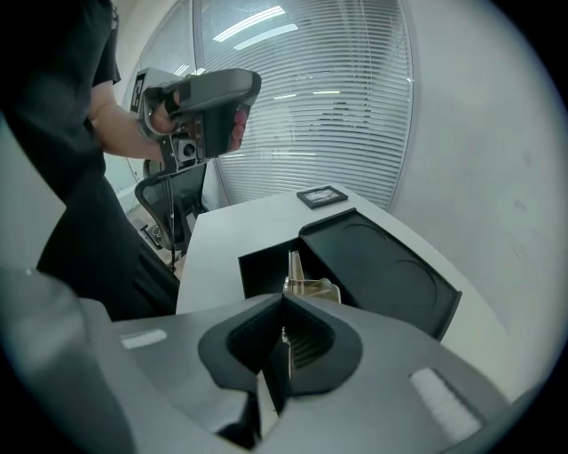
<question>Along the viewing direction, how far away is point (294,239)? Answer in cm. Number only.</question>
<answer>23.8</answer>
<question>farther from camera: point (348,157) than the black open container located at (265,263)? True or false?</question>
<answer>True.</answer>
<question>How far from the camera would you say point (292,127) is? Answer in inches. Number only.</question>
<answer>21.7</answer>
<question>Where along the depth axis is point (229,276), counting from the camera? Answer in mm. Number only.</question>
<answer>257</answer>
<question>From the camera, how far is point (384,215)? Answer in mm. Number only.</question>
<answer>373</answer>
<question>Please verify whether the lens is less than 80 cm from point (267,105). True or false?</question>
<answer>True.</answer>
